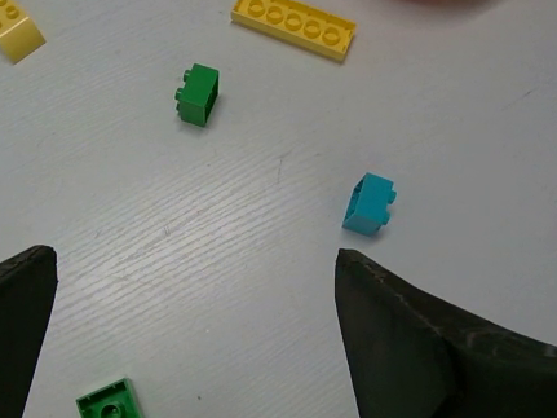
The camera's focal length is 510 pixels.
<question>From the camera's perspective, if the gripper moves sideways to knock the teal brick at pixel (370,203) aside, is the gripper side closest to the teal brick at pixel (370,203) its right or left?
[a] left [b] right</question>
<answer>b</answer>
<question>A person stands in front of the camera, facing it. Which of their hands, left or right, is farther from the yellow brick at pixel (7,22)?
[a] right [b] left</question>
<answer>b</answer>
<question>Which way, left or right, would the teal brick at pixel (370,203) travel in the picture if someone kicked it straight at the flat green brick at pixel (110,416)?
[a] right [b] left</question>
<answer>b</answer>
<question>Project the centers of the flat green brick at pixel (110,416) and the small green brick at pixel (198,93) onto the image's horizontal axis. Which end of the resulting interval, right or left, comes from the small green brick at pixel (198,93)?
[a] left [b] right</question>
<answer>b</answer>
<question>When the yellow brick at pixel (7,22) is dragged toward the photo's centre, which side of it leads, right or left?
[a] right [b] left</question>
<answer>a</answer>
